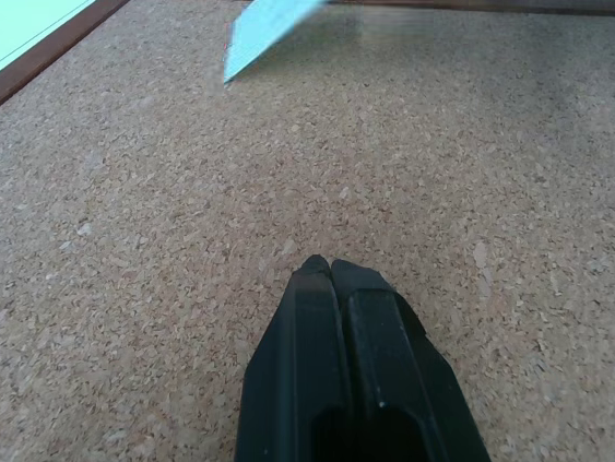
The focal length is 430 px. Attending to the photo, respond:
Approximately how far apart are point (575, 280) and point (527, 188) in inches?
1.26

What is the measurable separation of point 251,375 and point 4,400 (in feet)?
0.210

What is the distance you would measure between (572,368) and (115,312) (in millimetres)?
106

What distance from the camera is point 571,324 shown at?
0.098m

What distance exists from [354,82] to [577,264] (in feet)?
0.334

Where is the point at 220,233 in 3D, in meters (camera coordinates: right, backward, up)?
(-0.025, -0.121, -0.001)

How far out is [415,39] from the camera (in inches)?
7.34

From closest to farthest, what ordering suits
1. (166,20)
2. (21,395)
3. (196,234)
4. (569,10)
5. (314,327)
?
(314,327) < (21,395) < (196,234) < (569,10) < (166,20)

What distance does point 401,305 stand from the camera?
0.081m

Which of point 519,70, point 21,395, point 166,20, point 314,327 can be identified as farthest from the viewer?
point 166,20

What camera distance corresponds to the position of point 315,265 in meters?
0.102

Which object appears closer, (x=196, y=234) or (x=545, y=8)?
(x=196, y=234)

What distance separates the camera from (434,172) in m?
0.132

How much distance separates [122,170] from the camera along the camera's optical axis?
0.464ft

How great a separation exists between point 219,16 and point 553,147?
16.6 centimetres

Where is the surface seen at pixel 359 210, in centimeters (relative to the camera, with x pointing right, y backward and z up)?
(1.5, -12.4, 0.6)

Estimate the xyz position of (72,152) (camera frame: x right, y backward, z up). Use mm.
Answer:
(-84, -150, 28)

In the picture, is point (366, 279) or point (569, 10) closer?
point (366, 279)

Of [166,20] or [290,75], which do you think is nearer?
[290,75]

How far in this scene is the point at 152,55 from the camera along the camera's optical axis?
0.193 m

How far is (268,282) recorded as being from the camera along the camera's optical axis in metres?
0.110

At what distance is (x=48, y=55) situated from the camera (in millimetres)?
198

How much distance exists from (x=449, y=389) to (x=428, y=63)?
0.470ft
